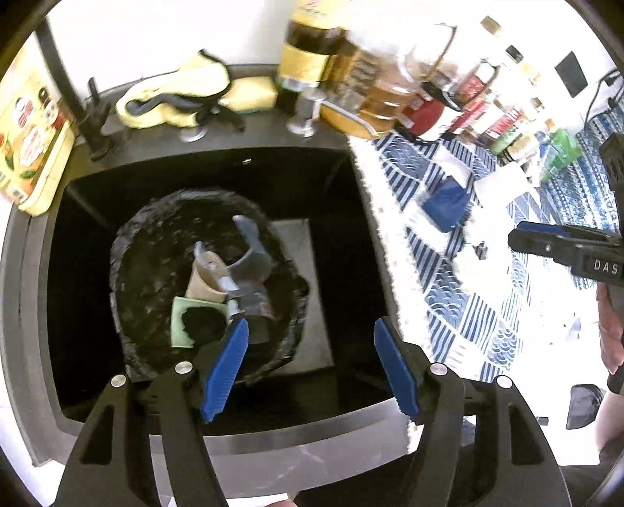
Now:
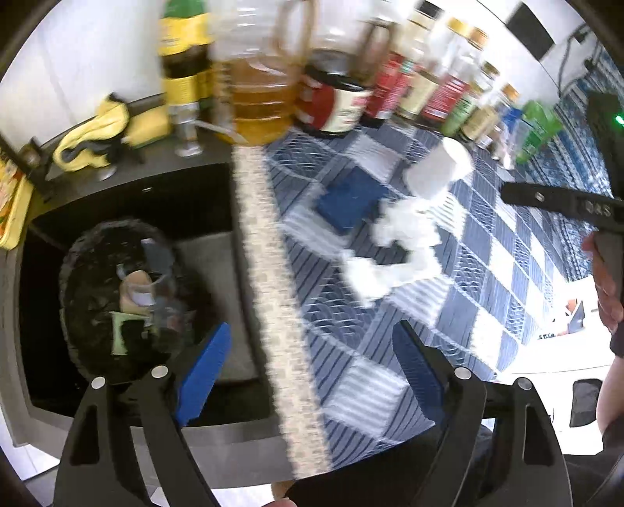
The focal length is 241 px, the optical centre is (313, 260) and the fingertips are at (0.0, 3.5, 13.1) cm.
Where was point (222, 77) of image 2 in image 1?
[363, 67]
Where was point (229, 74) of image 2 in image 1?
[374, 67]
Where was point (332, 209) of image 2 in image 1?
[443, 209]
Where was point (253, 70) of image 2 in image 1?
[394, 71]
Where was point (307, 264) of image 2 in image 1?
[424, 254]
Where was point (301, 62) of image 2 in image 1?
[426, 77]
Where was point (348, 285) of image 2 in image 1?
[453, 275]
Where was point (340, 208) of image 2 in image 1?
[446, 209]
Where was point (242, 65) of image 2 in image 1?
[388, 63]
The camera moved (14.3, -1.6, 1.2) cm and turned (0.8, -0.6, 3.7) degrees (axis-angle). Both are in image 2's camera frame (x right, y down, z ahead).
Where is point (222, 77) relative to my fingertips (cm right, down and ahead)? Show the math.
In image 1: (363, 67)
Lens distortion: too large to triangulate
Estimated depth ≈ 18.8 cm
Right of the camera ≈ -9.6 cm
Down from the camera ≈ -19.6 cm
From the fingertips = (right, down, depth) - fingertips = (-9.6, -19.6, 18.8) - (0.0, 3.5, 13.1) = (-9.6, -23.1, 5.7) cm
Would the fingertips close on that exact spot? no
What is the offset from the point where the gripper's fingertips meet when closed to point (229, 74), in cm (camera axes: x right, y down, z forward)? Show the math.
In image 1: (374, 67)
Lens distortion: too large to triangulate
Estimated depth ≈ 18.3 cm
Right of the camera ≈ -8.6 cm
Down from the camera ≈ -19.3 cm
From the fingertips = (right, down, depth) - fingertips = (-8.6, -19.3, 18.3) - (0.0, 3.5, 13.1) = (-8.6, -22.8, 5.2) cm
Would the fingertips close on that exact spot? no
